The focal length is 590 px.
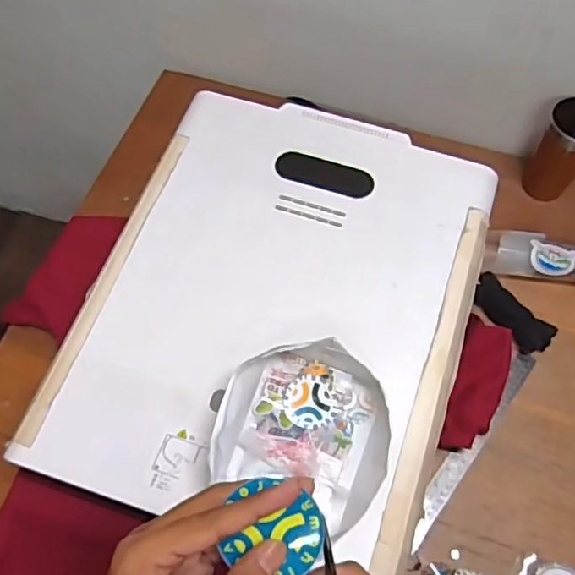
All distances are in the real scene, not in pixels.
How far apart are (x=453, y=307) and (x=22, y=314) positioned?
561 mm

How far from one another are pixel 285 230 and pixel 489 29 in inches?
19.58

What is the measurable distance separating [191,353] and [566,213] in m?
0.65

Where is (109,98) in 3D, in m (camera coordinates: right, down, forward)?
(-0.561, -0.596, 1.889)

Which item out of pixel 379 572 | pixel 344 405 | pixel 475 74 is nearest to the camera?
pixel 379 572

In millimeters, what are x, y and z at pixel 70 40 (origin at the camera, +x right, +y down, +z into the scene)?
(-654, -747, 1817)

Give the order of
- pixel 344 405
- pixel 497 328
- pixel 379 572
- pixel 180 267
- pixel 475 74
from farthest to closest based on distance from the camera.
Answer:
pixel 475 74
pixel 497 328
pixel 180 267
pixel 344 405
pixel 379 572

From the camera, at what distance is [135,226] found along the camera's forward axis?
696 millimetres

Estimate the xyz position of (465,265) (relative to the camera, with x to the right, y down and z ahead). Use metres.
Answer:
(0.204, -0.025, 0.666)

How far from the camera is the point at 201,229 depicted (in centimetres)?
68.9

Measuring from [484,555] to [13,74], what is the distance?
1850 mm

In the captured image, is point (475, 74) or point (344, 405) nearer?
point (344, 405)

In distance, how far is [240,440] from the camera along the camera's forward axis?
0.56 m

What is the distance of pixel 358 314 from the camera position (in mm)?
640

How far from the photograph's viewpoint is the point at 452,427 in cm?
71.6

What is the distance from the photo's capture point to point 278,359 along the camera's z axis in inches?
23.80

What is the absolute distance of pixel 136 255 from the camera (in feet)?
2.21

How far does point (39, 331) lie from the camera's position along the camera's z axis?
0.80m

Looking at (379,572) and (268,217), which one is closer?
(379,572)

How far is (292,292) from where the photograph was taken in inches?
25.92

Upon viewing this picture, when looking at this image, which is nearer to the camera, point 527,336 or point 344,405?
point 344,405

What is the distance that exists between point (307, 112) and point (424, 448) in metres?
0.45

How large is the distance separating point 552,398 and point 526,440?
7.1cm
